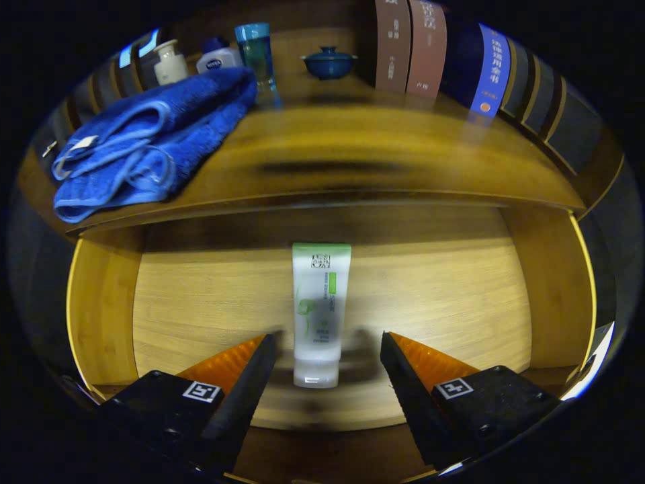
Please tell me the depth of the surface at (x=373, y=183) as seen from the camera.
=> About 98 millimeters from the camera.
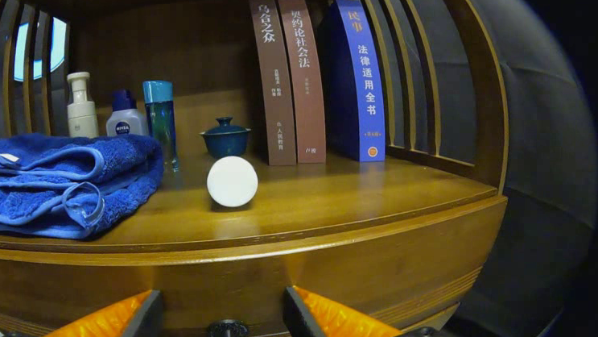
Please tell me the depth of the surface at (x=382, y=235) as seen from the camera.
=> About 146 millimeters from the camera.
